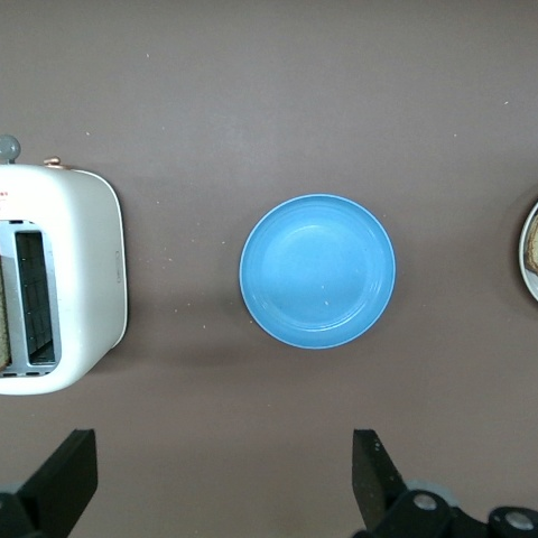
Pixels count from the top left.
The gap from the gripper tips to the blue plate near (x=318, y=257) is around 0.420m.
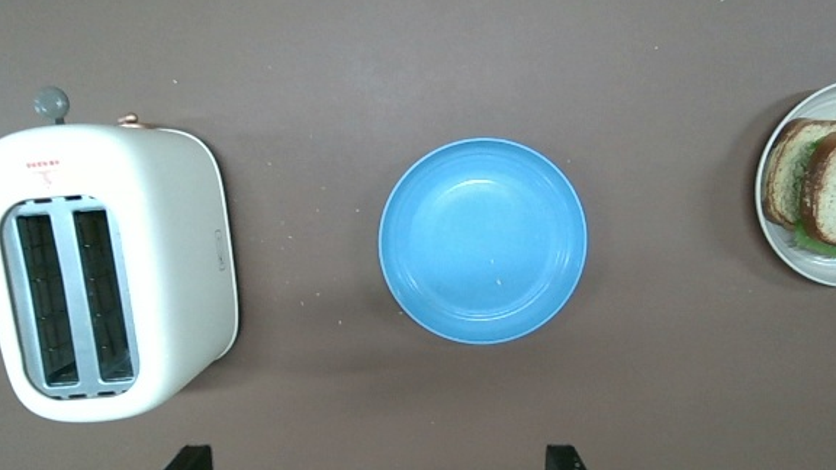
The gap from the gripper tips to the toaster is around 0.372m.
